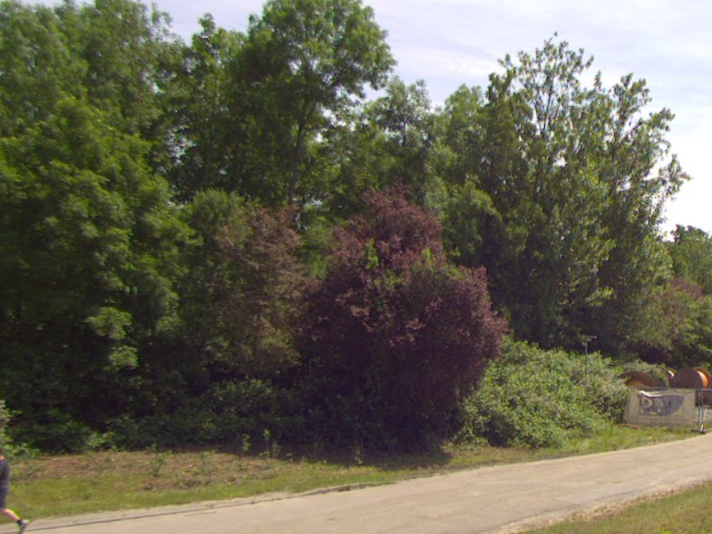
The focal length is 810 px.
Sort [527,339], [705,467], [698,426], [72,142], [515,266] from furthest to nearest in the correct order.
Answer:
[515,266] → [527,339] → [698,426] → [72,142] → [705,467]

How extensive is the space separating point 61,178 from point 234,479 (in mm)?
9881

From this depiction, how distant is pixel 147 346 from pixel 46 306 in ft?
11.3

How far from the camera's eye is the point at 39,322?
2972 cm

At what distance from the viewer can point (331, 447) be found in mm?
27057

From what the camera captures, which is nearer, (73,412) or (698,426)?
(73,412)

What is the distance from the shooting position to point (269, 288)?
28622 millimetres

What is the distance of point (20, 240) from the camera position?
25.4 m

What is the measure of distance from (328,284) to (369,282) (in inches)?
53.6

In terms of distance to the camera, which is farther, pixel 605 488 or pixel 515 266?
pixel 515 266

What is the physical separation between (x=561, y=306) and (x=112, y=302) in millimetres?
25505

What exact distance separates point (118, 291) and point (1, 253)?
380 cm

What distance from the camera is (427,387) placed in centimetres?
2613

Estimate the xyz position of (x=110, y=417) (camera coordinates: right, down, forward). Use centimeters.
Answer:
(-789, 478, 2809)

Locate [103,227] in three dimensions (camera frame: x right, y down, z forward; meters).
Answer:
(-7.27, -1.05, 25.87)

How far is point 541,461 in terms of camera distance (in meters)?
25.9

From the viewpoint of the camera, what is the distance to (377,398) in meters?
27.2

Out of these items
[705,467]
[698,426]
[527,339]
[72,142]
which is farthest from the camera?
[527,339]

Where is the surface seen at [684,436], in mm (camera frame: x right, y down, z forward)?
(13963, 6897, 32419)

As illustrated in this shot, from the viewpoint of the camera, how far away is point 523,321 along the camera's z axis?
43.0m

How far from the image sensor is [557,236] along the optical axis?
45.1 metres

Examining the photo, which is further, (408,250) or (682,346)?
(682,346)

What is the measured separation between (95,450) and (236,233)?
8194 mm
